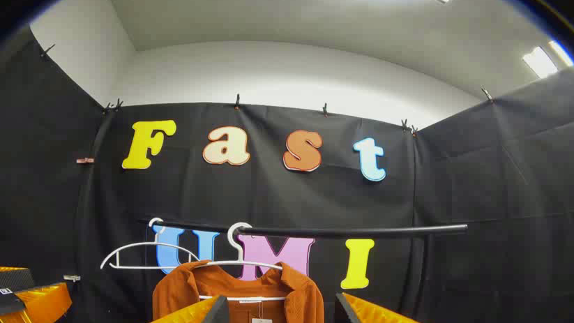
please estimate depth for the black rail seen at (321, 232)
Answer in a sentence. The depth is 33.9 centimeters.
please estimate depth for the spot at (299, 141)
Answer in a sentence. The depth is 115.0 centimeters.
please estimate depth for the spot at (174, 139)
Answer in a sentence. The depth is 102.6 centimeters.
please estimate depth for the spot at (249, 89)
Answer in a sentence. The depth is 173.8 centimeters.
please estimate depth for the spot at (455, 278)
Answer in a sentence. The depth is 70.1 centimeters.
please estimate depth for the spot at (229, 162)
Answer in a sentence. The depth is 103.3 centimeters.
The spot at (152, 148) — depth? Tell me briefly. Maybe 97.8 centimeters.
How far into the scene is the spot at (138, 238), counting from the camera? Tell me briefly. Close to 81.3 centimeters.
